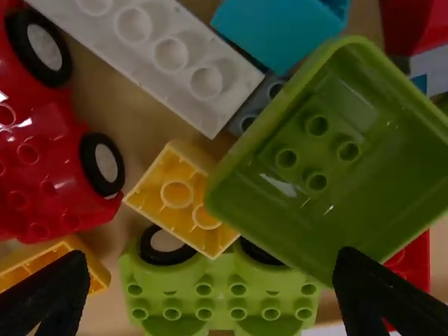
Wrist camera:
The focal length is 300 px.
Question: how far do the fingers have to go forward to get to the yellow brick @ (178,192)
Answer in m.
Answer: 0.031 m.

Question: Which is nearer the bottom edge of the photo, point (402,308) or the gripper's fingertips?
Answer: Point (402,308).

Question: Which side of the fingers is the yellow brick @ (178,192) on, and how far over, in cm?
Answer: Left 1.3 cm.

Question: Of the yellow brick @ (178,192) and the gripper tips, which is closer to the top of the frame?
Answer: The yellow brick @ (178,192).

